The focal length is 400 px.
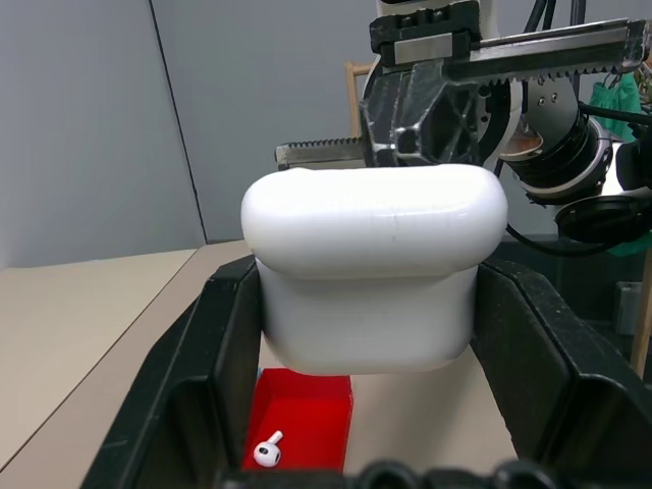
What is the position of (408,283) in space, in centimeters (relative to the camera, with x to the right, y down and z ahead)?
(1.7, 0.8, 8.4)

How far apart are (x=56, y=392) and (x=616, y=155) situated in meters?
0.543

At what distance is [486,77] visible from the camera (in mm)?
114

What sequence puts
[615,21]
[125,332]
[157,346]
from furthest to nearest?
[125,332], [615,21], [157,346]

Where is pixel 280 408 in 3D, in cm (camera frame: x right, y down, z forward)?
(-3.9, 13.6, 33.2)

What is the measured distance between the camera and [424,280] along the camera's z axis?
0.273 feet

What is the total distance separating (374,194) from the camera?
0.235 feet

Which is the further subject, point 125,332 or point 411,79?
point 125,332

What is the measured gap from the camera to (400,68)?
125 mm

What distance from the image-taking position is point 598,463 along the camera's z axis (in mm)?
62

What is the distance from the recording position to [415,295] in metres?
0.085

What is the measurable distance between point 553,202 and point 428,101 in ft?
0.872

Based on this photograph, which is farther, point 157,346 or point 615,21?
point 615,21

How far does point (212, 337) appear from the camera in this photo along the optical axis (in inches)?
2.58

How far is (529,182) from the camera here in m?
0.304

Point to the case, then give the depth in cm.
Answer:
(371, 265), 7.4 cm

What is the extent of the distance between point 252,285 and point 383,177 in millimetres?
35
